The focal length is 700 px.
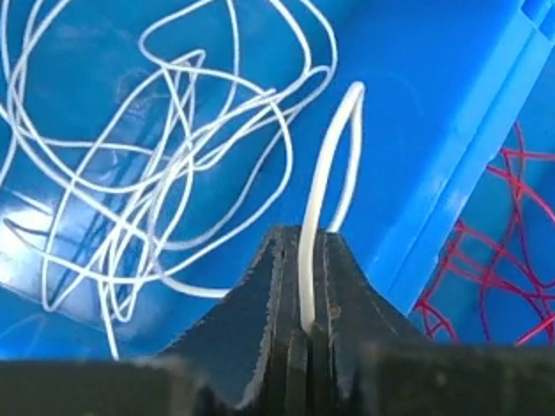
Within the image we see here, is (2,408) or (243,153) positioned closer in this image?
(2,408)

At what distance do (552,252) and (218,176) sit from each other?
0.178m

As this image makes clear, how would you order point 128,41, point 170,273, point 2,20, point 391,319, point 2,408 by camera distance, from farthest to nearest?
1. point 170,273
2. point 128,41
3. point 2,20
4. point 391,319
5. point 2,408

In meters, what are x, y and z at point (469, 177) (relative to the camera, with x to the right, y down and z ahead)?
(0.062, -0.010, 0.221)

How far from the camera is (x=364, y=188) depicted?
0.773 feet

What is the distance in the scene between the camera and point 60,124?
0.274m

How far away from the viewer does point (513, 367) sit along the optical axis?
3.4 centimetres

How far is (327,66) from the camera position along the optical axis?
0.993 feet

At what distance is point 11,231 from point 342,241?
18.6 centimetres

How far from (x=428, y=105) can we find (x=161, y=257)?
0.134 m

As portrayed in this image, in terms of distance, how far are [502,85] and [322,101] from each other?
0.091 m

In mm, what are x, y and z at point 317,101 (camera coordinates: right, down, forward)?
(17, -46, 297)

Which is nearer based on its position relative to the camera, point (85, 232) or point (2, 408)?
point (2, 408)

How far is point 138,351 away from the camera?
0.301m

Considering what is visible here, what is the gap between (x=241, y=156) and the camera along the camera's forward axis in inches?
12.04

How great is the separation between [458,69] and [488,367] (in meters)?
0.205

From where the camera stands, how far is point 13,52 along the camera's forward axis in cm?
26.1

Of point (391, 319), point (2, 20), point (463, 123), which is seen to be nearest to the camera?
point (391, 319)

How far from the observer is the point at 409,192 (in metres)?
0.216

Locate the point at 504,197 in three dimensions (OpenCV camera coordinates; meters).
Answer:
(0.124, -0.006, 0.373)

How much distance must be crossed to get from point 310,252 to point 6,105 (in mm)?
185

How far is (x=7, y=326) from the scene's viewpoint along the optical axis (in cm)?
25.1
